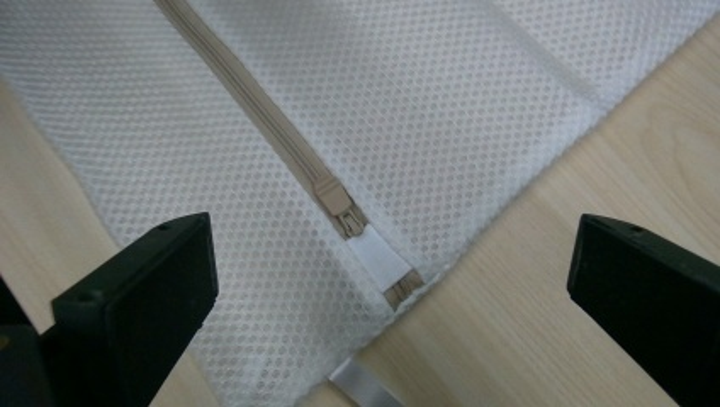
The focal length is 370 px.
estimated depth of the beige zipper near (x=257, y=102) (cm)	16.1
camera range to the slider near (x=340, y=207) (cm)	15.1
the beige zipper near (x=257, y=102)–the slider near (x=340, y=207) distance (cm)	6.0
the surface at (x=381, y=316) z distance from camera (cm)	14.4
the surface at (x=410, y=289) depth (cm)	14.6
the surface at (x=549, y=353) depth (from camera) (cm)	14.2
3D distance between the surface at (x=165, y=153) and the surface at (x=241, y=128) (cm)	3.4
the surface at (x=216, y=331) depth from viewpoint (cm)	14.2
